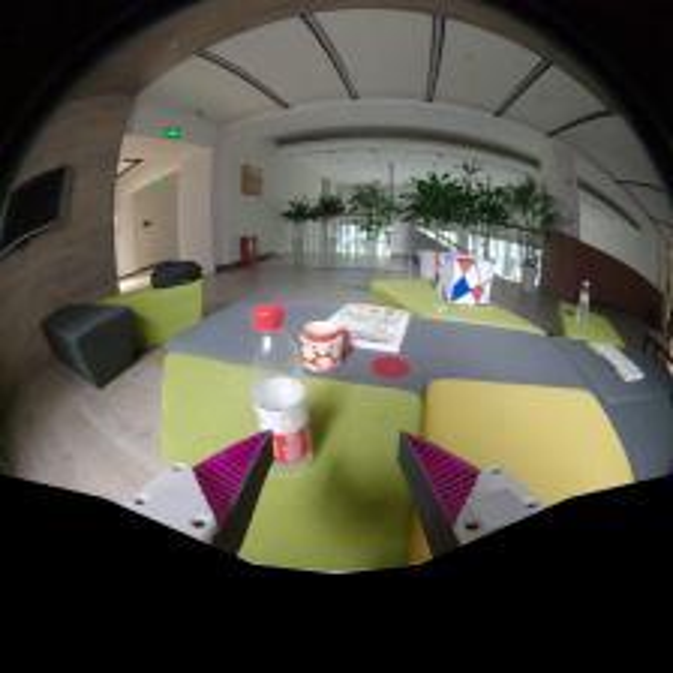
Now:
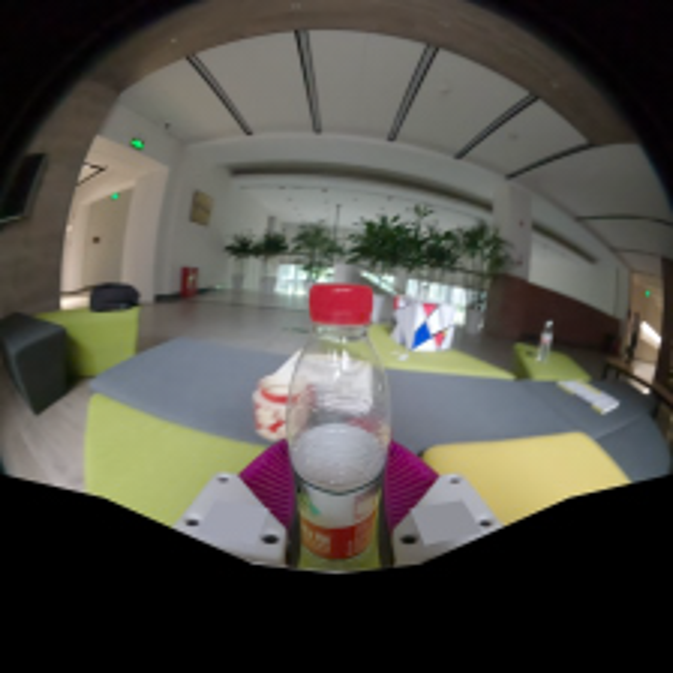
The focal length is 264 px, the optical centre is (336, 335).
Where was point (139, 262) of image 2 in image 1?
[196, 238]
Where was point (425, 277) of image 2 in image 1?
[480, 233]
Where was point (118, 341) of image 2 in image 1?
[185, 310]
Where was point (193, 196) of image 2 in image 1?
[242, 170]
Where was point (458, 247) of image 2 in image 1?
[509, 204]
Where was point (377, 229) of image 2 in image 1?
[428, 187]
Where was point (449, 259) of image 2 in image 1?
[501, 216]
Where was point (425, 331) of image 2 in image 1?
[463, 286]
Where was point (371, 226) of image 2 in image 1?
[422, 185]
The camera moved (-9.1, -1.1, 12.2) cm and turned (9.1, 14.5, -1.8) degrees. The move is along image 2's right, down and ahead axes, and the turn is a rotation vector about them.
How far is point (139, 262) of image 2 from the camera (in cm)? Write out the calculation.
In image 1: (196, 238)
Lens distortion: too large to triangulate
Depth ≈ 356.9 cm
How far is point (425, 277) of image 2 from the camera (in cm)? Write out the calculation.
In image 1: (480, 233)
Lens distortion: too large to triangulate
Depth ≈ 544.1 cm
